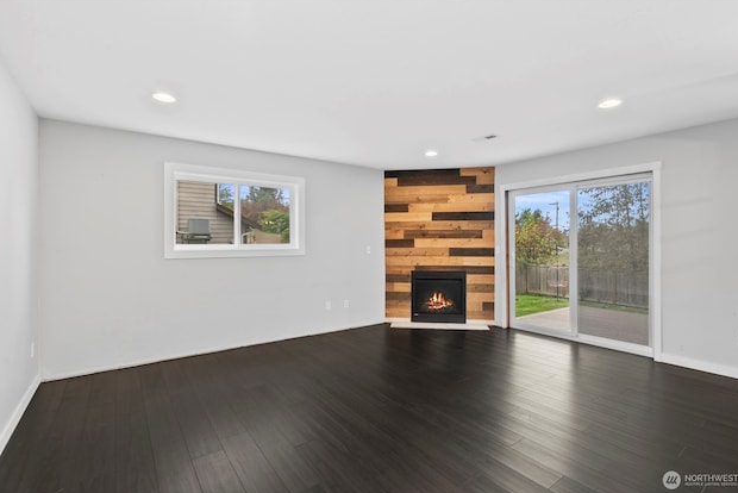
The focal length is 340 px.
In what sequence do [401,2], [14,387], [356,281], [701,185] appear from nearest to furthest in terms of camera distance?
[401,2]
[14,387]
[701,185]
[356,281]

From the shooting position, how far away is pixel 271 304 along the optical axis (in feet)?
14.8

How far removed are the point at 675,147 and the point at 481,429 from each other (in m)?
3.63

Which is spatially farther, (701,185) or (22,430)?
(701,185)

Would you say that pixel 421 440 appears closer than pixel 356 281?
Yes

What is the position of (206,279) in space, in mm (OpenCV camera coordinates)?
(-1914, 385, 4046)

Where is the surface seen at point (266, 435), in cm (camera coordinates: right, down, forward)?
(-69, 127, 231)

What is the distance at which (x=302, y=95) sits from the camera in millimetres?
2744

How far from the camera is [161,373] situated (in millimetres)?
3422

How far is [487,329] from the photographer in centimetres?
511

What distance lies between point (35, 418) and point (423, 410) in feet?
9.46

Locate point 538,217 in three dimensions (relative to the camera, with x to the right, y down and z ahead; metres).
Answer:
(2.46, -0.42, 4.96)

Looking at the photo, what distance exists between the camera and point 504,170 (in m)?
5.22

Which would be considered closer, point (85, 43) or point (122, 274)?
point (85, 43)

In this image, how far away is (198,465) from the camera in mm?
2016

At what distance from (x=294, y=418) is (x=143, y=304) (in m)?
2.26

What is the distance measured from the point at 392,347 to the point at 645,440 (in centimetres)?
255

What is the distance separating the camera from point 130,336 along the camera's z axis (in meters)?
3.58

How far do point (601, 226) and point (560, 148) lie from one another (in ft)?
3.68

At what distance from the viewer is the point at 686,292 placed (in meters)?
3.57

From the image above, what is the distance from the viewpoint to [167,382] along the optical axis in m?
3.20

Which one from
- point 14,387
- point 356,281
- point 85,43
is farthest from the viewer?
point 356,281

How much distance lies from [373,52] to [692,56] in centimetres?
203
